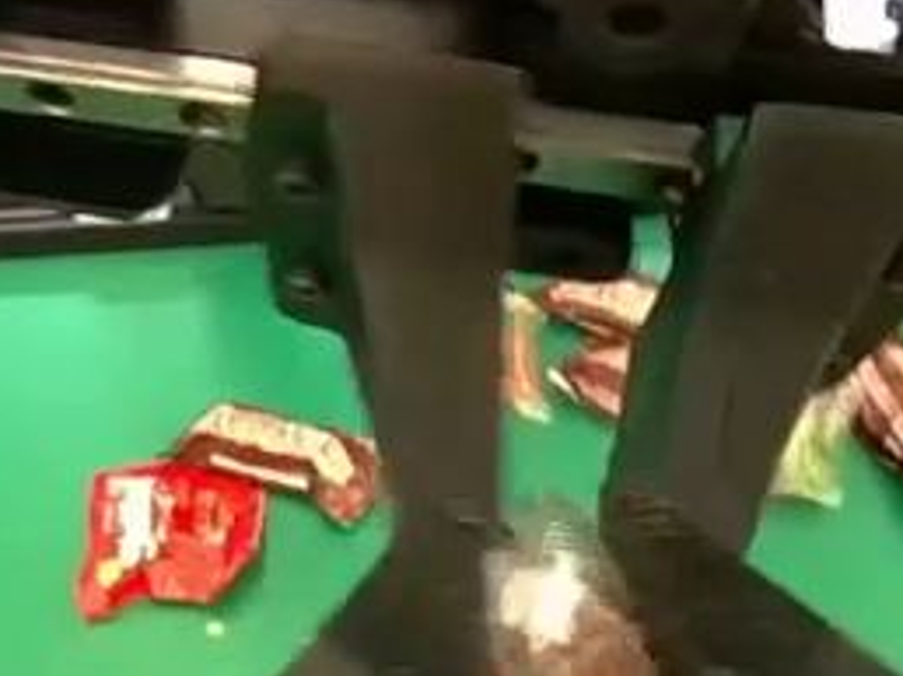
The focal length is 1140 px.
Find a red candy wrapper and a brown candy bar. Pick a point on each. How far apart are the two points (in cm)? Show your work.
Red candy wrapper: at (176, 516), depth ≈ 44.2 cm
Brown candy bar: at (309, 460), depth ≈ 45.3 cm
Difference in the image plane ≈ 5.5 cm
Depth difference = 45.3 − 44.2 = 1.1 cm
Total distance = √(difference in the image plane² + depth difference²) = √(5.5² + 1.1²) = 5.6 cm
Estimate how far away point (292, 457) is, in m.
0.45
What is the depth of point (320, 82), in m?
0.13
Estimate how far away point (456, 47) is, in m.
0.14
